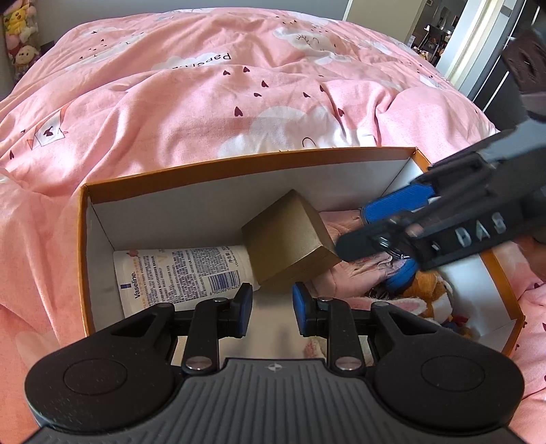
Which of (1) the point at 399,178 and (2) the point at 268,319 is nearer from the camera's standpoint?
(2) the point at 268,319

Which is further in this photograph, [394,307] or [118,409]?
[394,307]

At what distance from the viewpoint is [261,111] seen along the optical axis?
0.295 meters

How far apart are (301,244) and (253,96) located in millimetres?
225

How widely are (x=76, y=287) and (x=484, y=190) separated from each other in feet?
0.882

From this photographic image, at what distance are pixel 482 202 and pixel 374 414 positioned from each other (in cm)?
8.0

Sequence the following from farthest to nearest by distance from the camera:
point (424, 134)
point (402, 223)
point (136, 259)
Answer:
point (424, 134)
point (136, 259)
point (402, 223)

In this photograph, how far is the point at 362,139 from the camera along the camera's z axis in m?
0.353

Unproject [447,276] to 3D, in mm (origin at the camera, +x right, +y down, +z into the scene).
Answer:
(186, 53, 224)

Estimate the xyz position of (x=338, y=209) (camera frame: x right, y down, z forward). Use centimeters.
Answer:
(7.0, -1.9, 27.3)

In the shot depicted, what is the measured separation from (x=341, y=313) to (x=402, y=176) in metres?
0.224

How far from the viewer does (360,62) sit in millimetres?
644

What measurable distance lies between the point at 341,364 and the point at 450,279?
0.235 metres

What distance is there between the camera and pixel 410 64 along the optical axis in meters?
0.817

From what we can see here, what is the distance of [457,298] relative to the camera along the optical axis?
0.704ft

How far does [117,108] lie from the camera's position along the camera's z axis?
23.4cm

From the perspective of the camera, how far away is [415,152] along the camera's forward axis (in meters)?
0.234

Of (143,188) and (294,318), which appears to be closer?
(143,188)

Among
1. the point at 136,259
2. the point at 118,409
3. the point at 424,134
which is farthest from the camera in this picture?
the point at 424,134

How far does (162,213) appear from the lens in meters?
0.158

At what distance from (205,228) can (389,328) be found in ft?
0.507

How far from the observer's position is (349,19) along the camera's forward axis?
1.478m

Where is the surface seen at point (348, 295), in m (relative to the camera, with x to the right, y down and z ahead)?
(0.065, 0.059, 0.210)
